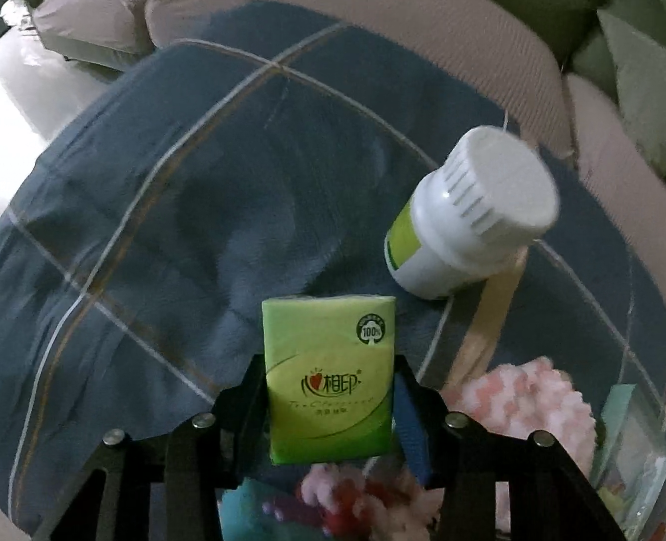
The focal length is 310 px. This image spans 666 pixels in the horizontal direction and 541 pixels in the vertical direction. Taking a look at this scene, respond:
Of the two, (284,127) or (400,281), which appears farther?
(284,127)

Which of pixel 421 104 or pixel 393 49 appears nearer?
pixel 421 104

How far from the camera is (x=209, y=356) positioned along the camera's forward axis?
141 millimetres

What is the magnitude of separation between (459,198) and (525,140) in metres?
0.230

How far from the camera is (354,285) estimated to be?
0.542 ft

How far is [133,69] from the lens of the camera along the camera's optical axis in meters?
0.173

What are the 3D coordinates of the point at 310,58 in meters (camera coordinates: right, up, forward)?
(-0.017, 0.174, 0.207)

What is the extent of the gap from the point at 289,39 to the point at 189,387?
276 millimetres

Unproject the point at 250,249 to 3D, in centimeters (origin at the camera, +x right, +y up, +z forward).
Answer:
(-4.3, 1.1, 15.8)

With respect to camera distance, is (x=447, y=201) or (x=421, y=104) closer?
(x=447, y=201)

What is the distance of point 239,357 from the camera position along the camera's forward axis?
0.144 m

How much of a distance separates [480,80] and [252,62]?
253 mm

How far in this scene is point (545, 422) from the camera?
4.01 inches

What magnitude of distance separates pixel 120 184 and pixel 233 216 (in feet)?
0.251

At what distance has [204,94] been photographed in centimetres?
17.3

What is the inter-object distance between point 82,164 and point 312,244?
6.46 inches

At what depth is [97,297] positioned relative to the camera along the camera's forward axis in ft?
0.436

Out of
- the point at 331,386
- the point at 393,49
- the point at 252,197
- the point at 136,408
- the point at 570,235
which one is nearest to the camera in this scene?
the point at 331,386

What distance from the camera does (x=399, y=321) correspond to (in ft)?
0.544

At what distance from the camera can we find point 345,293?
0.163 m

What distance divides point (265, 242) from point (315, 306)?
0.231 ft

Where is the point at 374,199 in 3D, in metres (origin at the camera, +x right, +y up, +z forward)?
(0.025, 0.043, 0.180)

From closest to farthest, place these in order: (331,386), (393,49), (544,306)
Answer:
(331,386)
(544,306)
(393,49)
